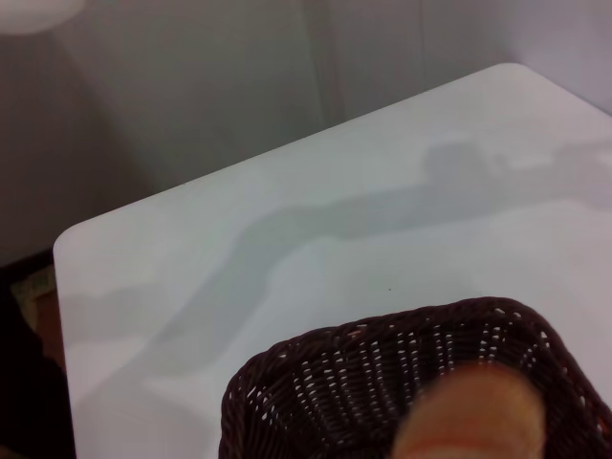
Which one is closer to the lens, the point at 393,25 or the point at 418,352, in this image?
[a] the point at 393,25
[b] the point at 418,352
b
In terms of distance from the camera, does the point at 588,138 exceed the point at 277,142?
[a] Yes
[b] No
b
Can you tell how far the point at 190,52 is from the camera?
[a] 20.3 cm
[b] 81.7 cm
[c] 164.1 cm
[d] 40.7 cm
b
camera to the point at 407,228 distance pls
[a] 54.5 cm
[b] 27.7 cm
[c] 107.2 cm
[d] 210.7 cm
a
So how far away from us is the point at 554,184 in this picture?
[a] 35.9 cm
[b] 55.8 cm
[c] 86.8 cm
b
